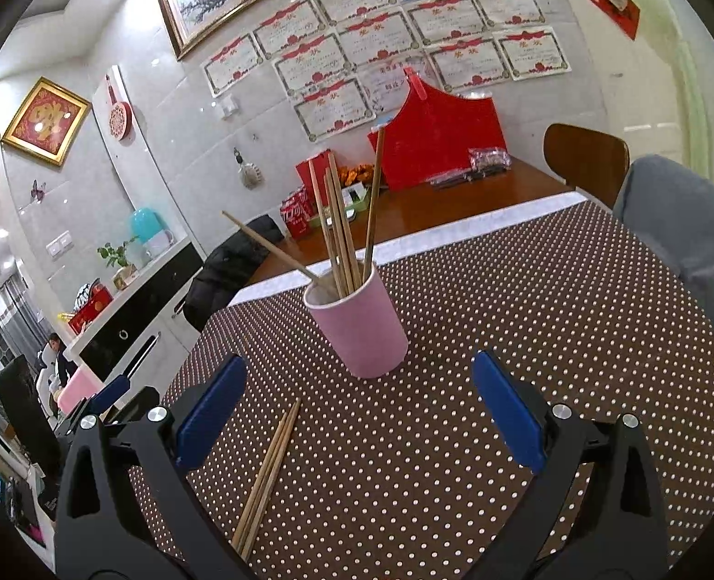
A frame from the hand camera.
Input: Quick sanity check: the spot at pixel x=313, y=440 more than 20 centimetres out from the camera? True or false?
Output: true
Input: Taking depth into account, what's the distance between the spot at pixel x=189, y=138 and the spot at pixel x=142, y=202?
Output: The distance of the spot at pixel x=189, y=138 from the spot at pixel x=142, y=202 is about 54.3 centimetres.
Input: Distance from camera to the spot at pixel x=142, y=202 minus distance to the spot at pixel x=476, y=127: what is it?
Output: From the viewpoint, the spot at pixel x=142, y=202 is farther than the spot at pixel x=476, y=127 by approximately 54.9 centimetres.
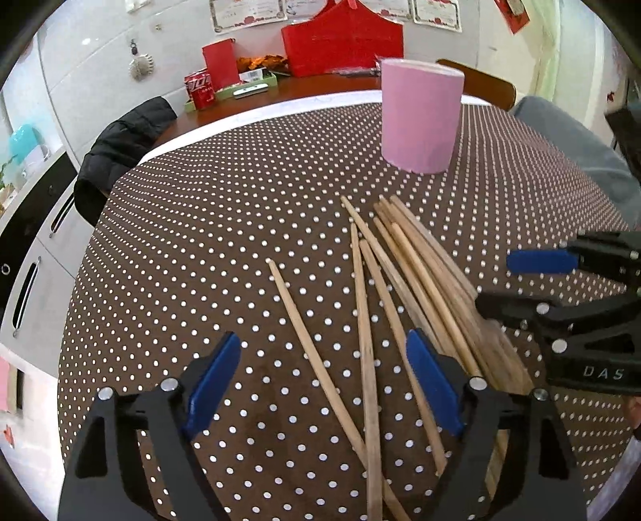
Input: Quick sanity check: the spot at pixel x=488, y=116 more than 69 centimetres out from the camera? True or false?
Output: false
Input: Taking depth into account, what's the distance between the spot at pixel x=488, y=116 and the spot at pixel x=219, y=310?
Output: The distance of the spot at pixel x=488, y=116 from the spot at pixel x=219, y=310 is about 57.6 centimetres.
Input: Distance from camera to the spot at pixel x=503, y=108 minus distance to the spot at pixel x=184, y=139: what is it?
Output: From the viewpoint, the spot at pixel x=503, y=108 is farther than the spot at pixel x=184, y=139 by approximately 12.8 centimetres.
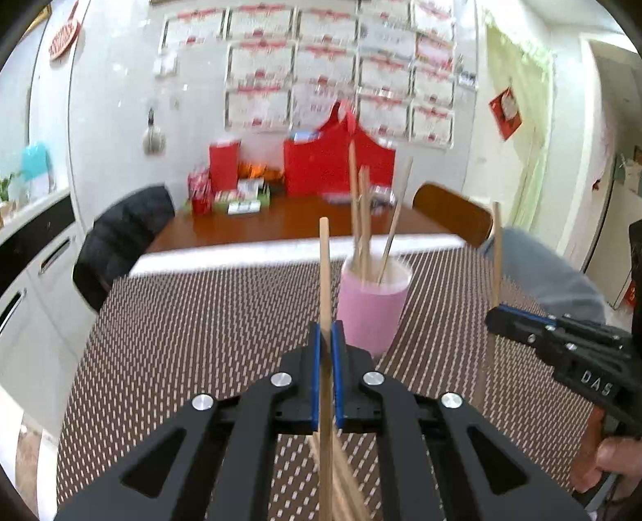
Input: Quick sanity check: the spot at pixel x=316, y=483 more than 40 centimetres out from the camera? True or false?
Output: false
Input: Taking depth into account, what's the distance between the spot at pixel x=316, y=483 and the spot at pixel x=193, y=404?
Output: The distance of the spot at pixel x=316, y=483 from the spot at pixel x=193, y=404 is about 19.0 centimetres.
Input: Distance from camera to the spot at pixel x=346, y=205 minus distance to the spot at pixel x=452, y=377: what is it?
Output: From the viewpoint, the spot at pixel x=346, y=205 is farther than the spot at pixel x=452, y=377 by approximately 57.2 centimetres.
